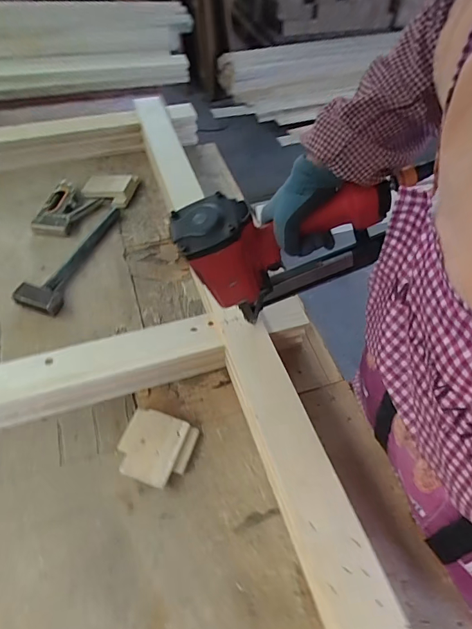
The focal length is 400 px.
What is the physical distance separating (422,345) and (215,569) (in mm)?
409

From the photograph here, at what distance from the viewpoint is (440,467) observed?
0.326 m

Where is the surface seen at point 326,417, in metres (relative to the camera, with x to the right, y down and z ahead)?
(0.147, 0.167, 0.657)

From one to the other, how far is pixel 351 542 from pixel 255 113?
8.050 feet

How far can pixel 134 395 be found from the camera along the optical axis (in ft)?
2.177

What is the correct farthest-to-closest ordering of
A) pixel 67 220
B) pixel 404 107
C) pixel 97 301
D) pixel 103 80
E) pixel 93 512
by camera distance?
1. pixel 103 80
2. pixel 67 220
3. pixel 97 301
4. pixel 93 512
5. pixel 404 107

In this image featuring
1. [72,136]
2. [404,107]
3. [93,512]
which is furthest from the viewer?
[72,136]

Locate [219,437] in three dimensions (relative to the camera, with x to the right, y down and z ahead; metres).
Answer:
(-0.025, 0.190, 0.628)

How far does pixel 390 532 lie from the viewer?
56.6 cm

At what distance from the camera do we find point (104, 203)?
95.4cm

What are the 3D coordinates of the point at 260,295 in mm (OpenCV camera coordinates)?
(36, -28, 596)

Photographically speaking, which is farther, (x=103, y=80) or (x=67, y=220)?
(x=103, y=80)

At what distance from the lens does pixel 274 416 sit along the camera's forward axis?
0.569 metres

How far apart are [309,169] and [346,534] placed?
16.72 inches

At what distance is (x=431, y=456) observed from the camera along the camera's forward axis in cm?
34.0

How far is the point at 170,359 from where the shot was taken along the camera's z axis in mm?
635

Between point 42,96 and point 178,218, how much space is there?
1.158 metres

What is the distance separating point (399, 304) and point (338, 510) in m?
0.275

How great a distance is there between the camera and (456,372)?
27.1cm

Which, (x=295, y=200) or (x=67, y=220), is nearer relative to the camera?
(x=295, y=200)

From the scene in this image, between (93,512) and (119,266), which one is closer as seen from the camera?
(93,512)

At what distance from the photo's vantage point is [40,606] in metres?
0.494

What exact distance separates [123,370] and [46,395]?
0.112m
